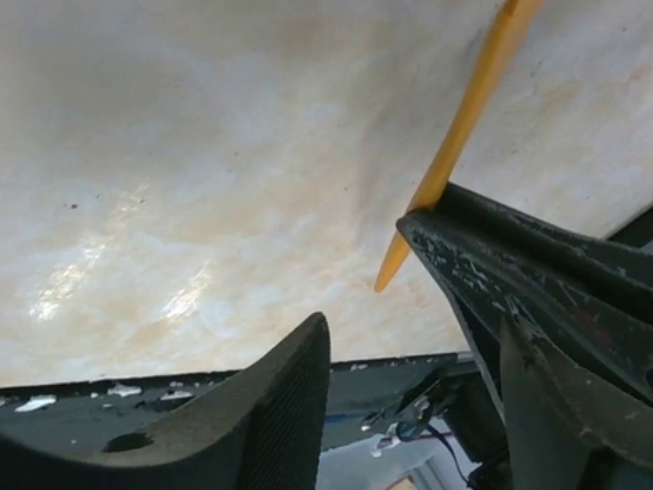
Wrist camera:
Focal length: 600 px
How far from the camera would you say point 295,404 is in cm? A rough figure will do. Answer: Approximately 11 cm.
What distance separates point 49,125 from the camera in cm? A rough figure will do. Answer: It's roughly 13 cm from the lens.
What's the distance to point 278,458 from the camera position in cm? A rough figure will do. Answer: About 10 cm from the camera.
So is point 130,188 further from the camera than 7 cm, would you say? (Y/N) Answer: Y
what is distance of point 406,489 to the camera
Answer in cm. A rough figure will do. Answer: The depth is 92 cm.
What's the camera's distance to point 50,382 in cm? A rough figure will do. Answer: The depth is 21 cm.
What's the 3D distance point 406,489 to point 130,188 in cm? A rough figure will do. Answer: approx 88 cm
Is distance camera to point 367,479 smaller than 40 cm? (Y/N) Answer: N
